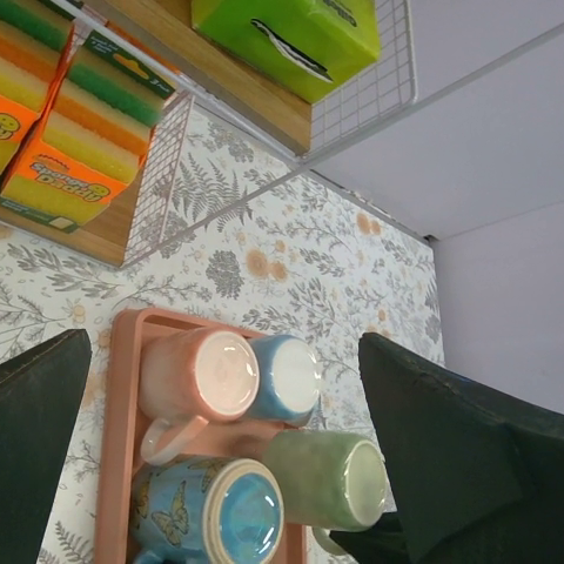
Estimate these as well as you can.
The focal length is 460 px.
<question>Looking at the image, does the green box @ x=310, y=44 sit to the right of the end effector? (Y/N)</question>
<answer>Y</answer>
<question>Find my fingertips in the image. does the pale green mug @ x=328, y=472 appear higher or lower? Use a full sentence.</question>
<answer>The pale green mug @ x=328, y=472 is lower in the image.</answer>
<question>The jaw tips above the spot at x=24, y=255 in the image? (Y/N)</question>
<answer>N.</answer>
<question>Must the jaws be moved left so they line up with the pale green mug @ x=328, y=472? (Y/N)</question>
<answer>N</answer>
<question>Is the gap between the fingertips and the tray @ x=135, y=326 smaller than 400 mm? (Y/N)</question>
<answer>Y</answer>
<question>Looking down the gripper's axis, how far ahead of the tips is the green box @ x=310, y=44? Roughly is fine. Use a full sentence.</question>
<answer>In the pointing direction, the distance still to close between the jaws and the green box @ x=310, y=44 is 18 cm.</answer>
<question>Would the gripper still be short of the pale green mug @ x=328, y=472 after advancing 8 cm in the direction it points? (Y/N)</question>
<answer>N</answer>
